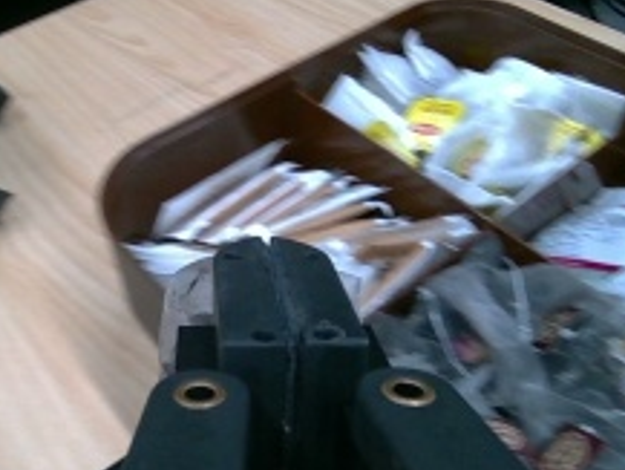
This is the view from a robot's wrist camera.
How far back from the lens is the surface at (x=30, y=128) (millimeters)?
I'd estimate 378 millimeters.
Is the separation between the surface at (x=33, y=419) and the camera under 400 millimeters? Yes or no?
yes
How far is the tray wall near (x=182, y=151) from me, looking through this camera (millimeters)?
Estimated at 283 millimeters.
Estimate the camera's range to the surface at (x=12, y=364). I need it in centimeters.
The surface at (x=12, y=364) sits about 26.6 centimeters away.
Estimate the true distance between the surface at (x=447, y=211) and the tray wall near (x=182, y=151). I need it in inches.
That's roughly 4.7 inches.
